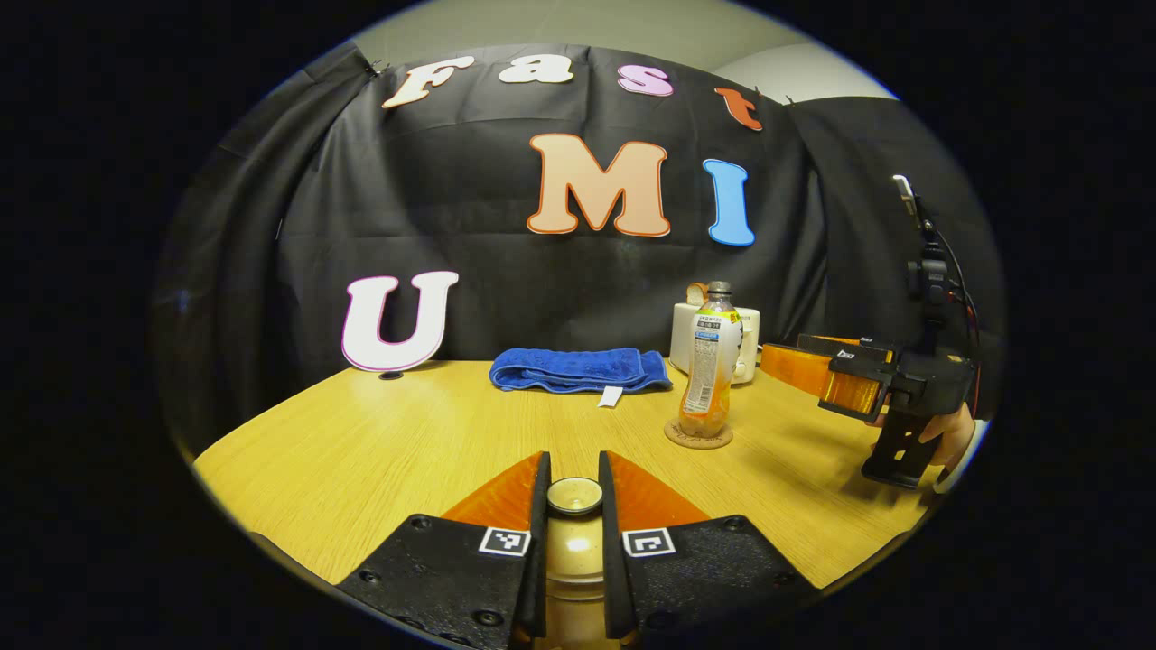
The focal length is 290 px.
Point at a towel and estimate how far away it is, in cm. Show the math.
Pixel: (578, 369)
Endpoints: (490, 371), (666, 371)
Size in pixels = 666 - 490 = 176 px
Real size ≈ 33.1 cm
Depth = focal length · real size / size in pixels = 290 · 33.1 / 176 = 54.5 cm
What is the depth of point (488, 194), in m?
0.60
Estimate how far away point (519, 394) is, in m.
0.46
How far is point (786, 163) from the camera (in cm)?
59.5
